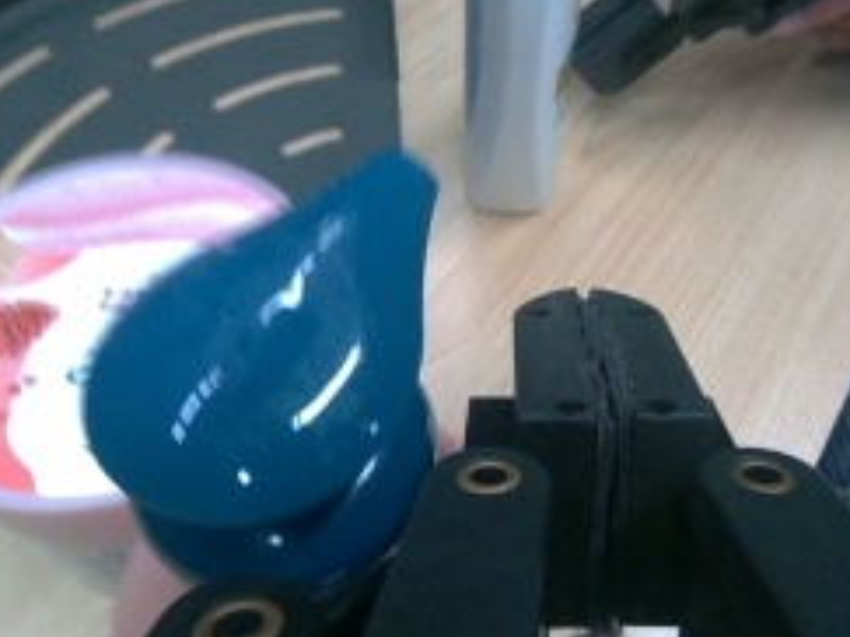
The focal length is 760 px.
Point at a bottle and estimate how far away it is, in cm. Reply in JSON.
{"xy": [519, 113], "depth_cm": 24.0}
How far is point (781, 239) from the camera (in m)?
0.291
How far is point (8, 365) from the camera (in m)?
0.162
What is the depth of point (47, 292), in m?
0.172
